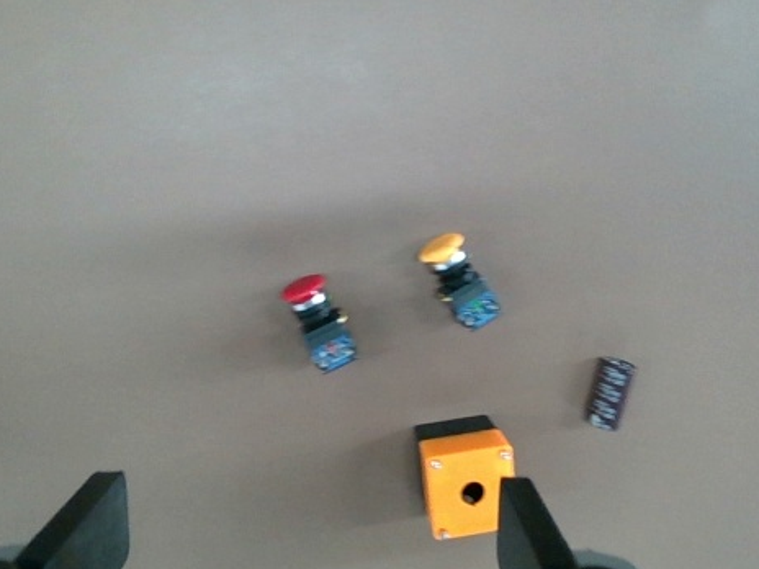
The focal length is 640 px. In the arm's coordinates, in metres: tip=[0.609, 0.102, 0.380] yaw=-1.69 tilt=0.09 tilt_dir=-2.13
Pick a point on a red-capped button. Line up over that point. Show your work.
Red-capped button: pixel (303, 288)
Where the gripper would land: (306, 263)
Error right in the picture ≈ -0.004 m
Error up in the picture ≈ -0.018 m
Picture right, in the arm's axes = (cos(yaw), sin(yaw)) = (cos(-1.69), sin(-1.69)) = (-0.119, -0.993)
Picture up, in the arm's axes = (-sin(yaw), cos(yaw)) = (0.993, -0.119)
Move = error right × picture right + error up × picture up = -0.004 × (-0.119, -0.993) + (-0.018) × (0.993, -0.119) = (-0.017, 0.006) m
New position = tip + move = (0.609, 0.102) + (-0.017, 0.006) = (0.592, 0.108) m
Length of the move = √((-0.017)² + 0.006²) = 0.018 m
Lined up already (within 0.02 m)? 0.018 < 0.02, so yes
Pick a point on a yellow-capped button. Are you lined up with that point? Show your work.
Yellow-capped button: pixel (445, 244)
Where the gripper would land: (306, 263)
Error right in the picture ≈ 0.116 m
Error up in the picture ≈ 0.018 m
Picture right, in the arm's axes = (cos(yaw), sin(yaw)) = (cos(-1.69), sin(-1.69)) = (-0.119, -0.993)
Picture up, in the arm's axes = (-sin(yaw), cos(yaw)) = (0.993, -0.119)
Move = error right × picture right + error up × picture up = 0.116 × (-0.119, -0.993) + 0.018 × (0.993, -0.119) = (0.004, -0.117) m
New position = tip + move = (0.609, 0.102) + (0.004, -0.117) = (0.613, -0.015) m
Length of the move = √(0.004² + (-0.117)²) = 0.117 m
Lined up (within 0.02 m)? 0.117 ≥ 0.02, so no
